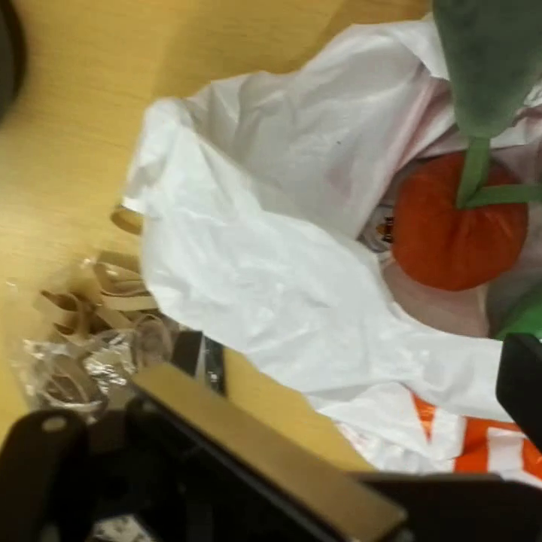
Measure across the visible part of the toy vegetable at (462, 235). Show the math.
Physical span: about 8.3 cm
Endpoints: (400, 184), (505, 271)
Span in pixels = sqrt((505 - 400)^2 + (271 - 184)^2) = 136 px
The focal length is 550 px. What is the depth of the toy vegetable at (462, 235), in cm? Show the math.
Distance = focal length * physical span / span in pixels = 550 * 8.3 / 136 = 33.6 cm
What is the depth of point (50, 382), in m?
0.447
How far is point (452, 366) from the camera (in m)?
0.292
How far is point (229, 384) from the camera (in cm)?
49.4
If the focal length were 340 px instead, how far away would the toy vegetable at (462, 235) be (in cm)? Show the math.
Distance = focal length * physical span / span in pixels = 340 * 8.3 / 136 = 20.8 cm
